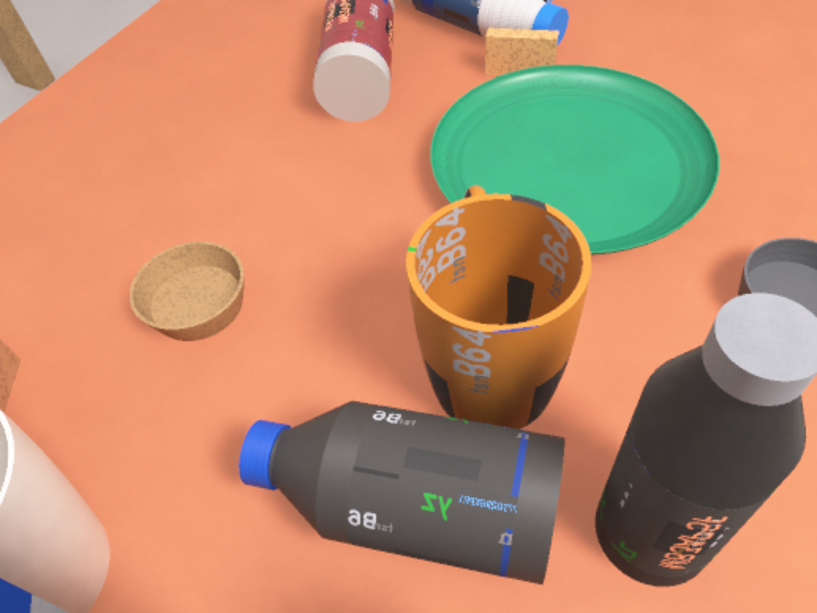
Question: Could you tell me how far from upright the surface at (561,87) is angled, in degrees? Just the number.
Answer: 65

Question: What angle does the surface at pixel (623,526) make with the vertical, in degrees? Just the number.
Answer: 0

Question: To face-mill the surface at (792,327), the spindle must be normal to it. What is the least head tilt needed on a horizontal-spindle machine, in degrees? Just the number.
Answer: 90

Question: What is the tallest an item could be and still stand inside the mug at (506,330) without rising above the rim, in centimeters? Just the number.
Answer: 9.5

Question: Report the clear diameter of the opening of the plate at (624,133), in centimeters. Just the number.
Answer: 18.0

